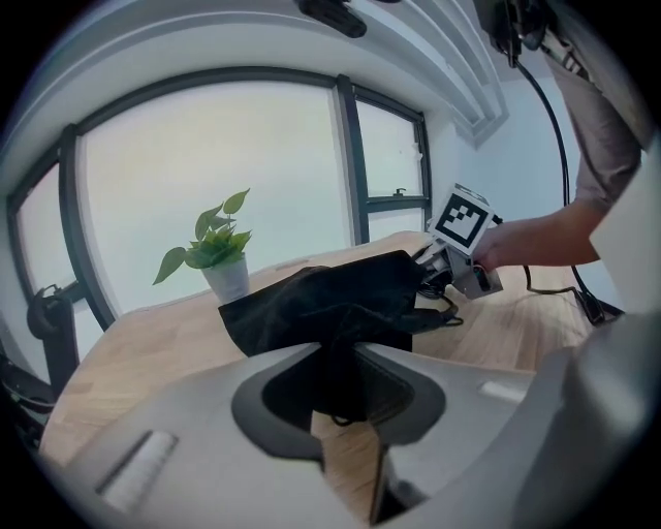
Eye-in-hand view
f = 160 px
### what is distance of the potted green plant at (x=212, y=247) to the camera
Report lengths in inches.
around 10.6in

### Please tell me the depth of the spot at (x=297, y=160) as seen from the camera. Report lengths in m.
around 0.754m

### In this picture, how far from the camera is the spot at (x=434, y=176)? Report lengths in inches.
around 45.8in

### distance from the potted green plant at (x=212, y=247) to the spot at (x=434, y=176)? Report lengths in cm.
around 168.0cm

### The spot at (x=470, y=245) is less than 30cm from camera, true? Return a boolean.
true

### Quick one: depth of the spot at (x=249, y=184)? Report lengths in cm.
around 68.0cm

